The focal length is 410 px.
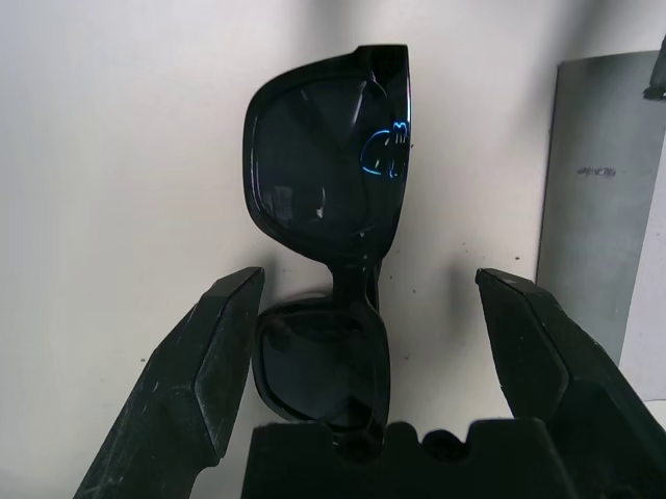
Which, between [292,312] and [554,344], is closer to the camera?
[554,344]

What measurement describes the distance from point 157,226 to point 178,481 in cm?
8.5

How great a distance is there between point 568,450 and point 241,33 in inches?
5.25

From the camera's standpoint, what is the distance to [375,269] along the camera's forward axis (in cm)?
13.1

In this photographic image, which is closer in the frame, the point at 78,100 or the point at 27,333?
the point at 78,100

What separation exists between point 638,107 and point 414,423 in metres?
0.143

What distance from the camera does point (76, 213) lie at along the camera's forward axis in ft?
0.434

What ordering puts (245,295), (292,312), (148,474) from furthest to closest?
(292,312) > (245,295) > (148,474)

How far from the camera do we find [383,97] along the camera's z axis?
0.375 feet

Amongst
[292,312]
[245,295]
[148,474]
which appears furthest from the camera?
[292,312]

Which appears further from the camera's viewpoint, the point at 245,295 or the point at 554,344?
the point at 245,295

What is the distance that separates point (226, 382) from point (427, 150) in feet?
0.320

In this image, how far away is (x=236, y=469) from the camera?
0.579 feet

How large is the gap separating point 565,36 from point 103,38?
0.469ft

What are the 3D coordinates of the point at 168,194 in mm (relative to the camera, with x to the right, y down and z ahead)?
(-52, -18, 134)

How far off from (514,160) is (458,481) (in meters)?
0.120

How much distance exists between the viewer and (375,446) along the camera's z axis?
6.1 cm

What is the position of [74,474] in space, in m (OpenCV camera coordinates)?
(-0.104, 0.092, 0.166)

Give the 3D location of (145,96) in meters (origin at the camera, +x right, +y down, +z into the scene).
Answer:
(-0.055, -0.046, 0.123)

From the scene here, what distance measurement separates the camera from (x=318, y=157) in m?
0.121

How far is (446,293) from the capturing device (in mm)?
160

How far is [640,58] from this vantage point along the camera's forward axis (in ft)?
0.383

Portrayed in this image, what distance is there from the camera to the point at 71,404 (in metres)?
0.155
